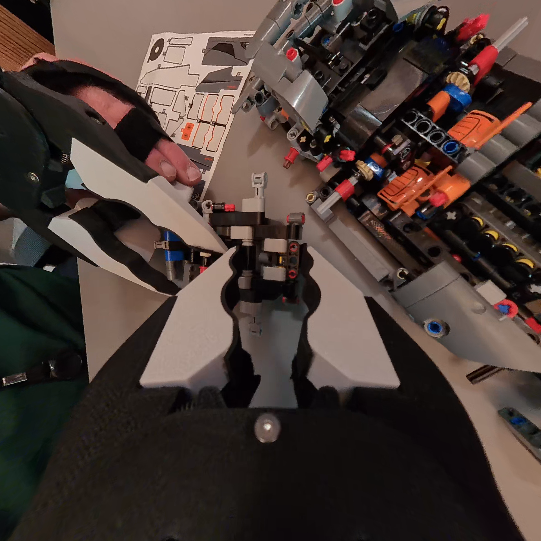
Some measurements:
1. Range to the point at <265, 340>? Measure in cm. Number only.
17.0
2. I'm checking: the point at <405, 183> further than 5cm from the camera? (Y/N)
Y
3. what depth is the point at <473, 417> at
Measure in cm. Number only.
11.8
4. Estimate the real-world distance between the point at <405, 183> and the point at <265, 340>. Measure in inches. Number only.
5.3
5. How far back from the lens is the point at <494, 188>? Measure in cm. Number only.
9.9
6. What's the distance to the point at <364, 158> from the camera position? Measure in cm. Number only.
12.4
